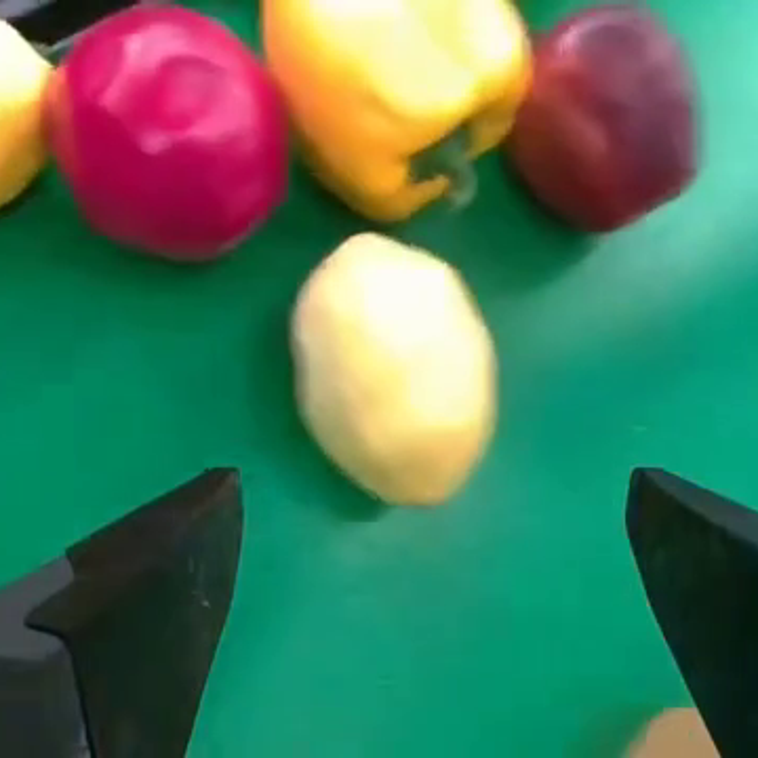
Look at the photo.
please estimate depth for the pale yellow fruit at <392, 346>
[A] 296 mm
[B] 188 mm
B
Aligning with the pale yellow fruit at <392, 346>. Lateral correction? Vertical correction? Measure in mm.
7 mm left; 1 mm up.
